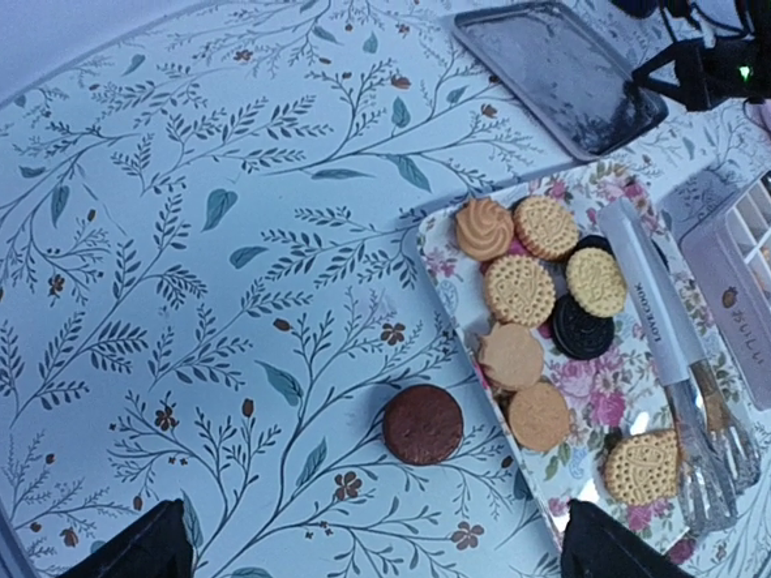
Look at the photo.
Prompt: If the camera image were accidentally flipped horizontally once, which side of the gripper would the golden cookie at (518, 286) be on, right or left?
Response: left

Prompt: Of the left or right border of the picture, which does the golden cookie sit away from?
Response: left

Prompt: With columns numbered from the right edge, is the column shift that would bring the floral tray at (615, 394) to the centre positive or negative?
Response: positive

